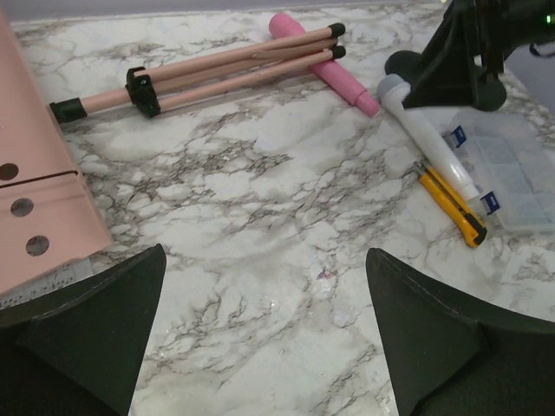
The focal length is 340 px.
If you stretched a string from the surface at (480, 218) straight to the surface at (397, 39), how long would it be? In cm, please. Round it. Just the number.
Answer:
41
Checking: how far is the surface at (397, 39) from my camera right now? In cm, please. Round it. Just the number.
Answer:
67
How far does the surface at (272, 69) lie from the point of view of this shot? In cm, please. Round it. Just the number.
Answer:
51
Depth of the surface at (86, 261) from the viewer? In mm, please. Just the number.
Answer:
352
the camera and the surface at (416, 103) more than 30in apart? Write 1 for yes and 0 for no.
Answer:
0
